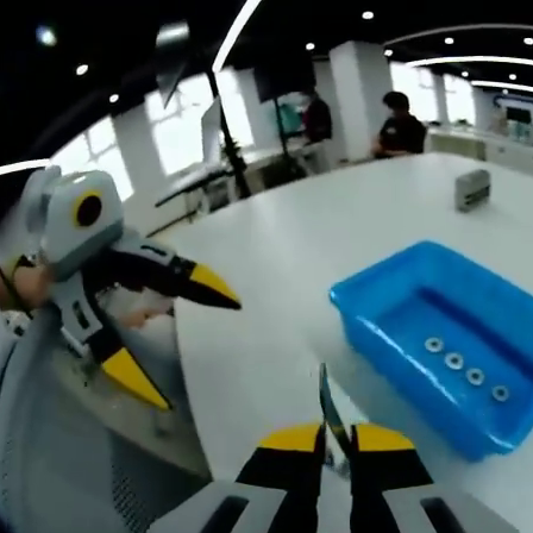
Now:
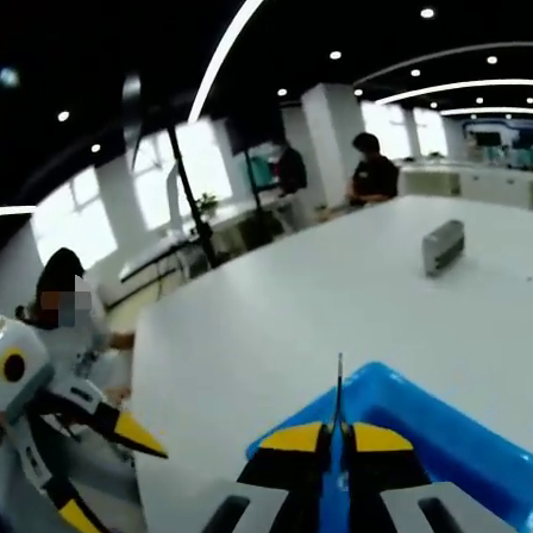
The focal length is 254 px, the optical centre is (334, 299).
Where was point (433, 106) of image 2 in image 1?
[464, 75]
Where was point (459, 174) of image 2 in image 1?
[486, 143]
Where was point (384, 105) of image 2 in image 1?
[415, 67]
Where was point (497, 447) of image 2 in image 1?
[530, 310]
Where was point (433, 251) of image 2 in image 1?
[465, 189]
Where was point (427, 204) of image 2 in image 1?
[456, 159]
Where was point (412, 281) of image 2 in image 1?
[442, 213]
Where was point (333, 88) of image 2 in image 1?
[363, 46]
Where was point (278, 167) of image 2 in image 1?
[306, 116]
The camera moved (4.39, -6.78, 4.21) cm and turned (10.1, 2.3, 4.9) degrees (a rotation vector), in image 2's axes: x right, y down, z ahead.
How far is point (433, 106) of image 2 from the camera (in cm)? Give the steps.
In image 1: (464, 75)
Lens distortion: too large to triangulate
Depth by eye ≈ 432.1 cm
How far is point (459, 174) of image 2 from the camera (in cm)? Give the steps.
In image 1: (486, 143)
Lens distortion: too large to triangulate
Depth by eye ≈ 207.0 cm
